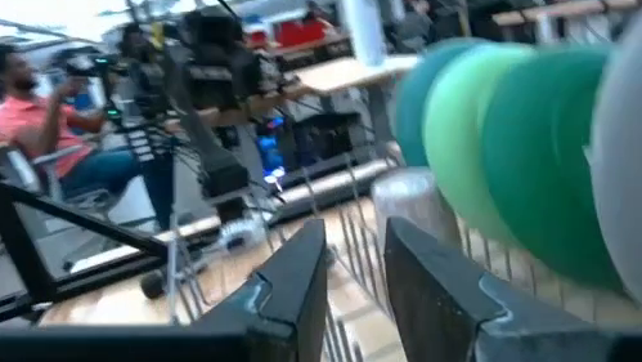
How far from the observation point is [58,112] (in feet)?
8.55

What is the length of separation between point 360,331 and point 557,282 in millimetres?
229

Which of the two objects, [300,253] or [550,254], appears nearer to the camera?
[300,253]

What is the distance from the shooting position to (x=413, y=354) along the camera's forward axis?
0.09 meters

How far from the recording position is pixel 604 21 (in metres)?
2.94

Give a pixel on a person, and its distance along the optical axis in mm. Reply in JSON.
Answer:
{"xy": [25, 120], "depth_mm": 2586}

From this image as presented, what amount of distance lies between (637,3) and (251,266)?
320.0 centimetres

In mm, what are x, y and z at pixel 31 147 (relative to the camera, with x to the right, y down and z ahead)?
(-1836, -212, 2599)

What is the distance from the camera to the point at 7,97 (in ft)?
8.57

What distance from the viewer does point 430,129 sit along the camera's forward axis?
0.47 meters

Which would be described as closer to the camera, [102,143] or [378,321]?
[378,321]

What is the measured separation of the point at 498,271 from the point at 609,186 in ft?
0.91

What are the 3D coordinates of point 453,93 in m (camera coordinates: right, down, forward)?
(0.150, -0.099, 0.468)

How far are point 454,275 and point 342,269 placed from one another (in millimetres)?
541

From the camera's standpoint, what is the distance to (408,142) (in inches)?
21.52

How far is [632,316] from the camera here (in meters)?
0.40

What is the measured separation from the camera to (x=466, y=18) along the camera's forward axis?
394.0cm

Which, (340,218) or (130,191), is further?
(130,191)
